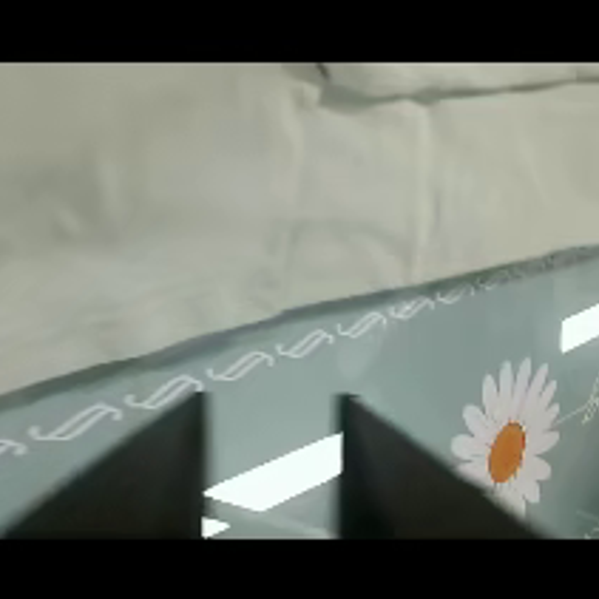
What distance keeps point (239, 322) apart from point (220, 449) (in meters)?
0.053

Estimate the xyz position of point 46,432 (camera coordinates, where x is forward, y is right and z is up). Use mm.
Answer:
(226, -85, -45)

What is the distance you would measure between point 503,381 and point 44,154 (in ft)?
0.968

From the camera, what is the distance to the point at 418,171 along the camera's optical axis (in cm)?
32.8

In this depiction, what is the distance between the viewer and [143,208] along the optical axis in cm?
23.7

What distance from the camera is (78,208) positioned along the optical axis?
22.2 centimetres

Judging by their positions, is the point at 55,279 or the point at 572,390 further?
the point at 572,390

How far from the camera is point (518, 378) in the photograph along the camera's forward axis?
41.6 cm

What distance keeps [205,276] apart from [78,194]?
0.058 m

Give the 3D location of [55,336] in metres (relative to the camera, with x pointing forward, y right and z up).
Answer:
(0.223, -0.081, -0.012)

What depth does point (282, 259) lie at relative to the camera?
0.282 m

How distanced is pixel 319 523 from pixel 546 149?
0.803ft

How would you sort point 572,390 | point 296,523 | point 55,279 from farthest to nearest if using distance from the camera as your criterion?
point 572,390
point 296,523
point 55,279

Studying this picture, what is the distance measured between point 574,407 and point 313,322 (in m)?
0.255

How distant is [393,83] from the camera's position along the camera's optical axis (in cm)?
30.7

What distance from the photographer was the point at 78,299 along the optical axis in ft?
0.744

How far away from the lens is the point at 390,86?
30.6 cm

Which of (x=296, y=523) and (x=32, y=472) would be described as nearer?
(x=32, y=472)

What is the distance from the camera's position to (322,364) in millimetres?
307

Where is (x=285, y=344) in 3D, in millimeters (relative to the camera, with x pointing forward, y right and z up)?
(291, -6, -19)

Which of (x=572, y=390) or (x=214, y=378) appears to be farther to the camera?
(x=572, y=390)

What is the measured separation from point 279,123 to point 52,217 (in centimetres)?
9.9

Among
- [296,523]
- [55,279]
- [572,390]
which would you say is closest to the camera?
[55,279]
